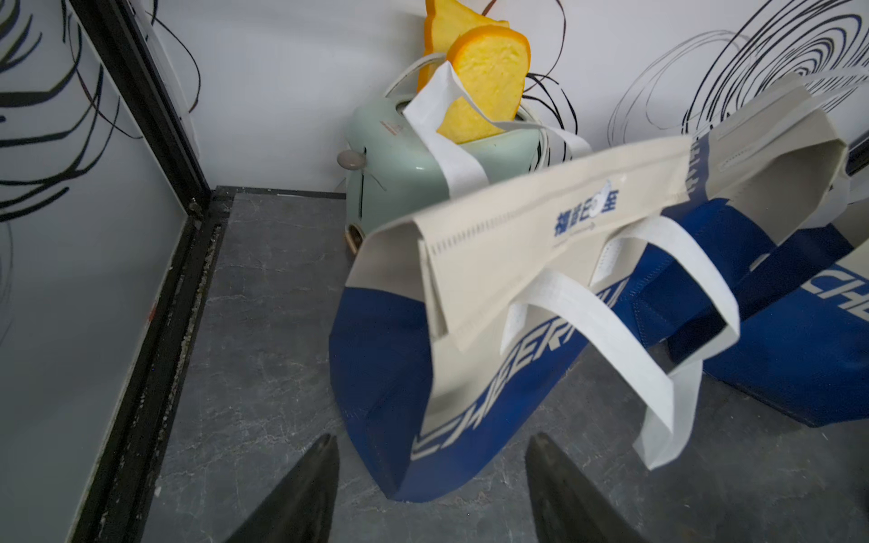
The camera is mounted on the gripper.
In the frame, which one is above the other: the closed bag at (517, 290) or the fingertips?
The closed bag at (517, 290).

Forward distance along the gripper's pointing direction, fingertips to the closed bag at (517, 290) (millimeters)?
About 31 mm.

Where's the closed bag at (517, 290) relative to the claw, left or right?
Right.

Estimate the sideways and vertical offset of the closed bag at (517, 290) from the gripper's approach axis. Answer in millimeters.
Right by 30 mm, up by 35 mm.

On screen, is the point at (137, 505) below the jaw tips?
Yes.

